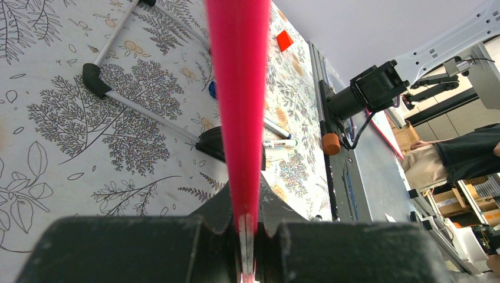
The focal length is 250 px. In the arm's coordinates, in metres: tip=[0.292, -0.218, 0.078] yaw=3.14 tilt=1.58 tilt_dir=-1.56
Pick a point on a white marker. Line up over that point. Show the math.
White marker: at (282, 144)
Going straight down, the gripper lands at: (182, 214)
Gap right in the picture ≈ 0.124 m
Gap up in the picture ≈ 0.140 m
Picture right, in the arm's axes = (cos(yaw), sin(yaw)) = (cos(3.14), sin(3.14)) = (-1.000, 0.002)
Picture up, in the arm's axes = (-sin(yaw), cos(yaw)) = (-0.002, -1.000)
Move = gap right · picture right + gap up · picture up = 0.124 · (-1.000, 0.002) + 0.140 · (-0.002, -1.000) = (-0.124, -0.140) m
Goal = tip + move = (0.292, -0.218) + (-0.124, -0.140) = (0.168, -0.358) m
Length of the move = √((-0.124)² + (-0.140)²) = 0.187 m
Lined up already (within 0.02 m)? 0.187 ≥ 0.02, so no
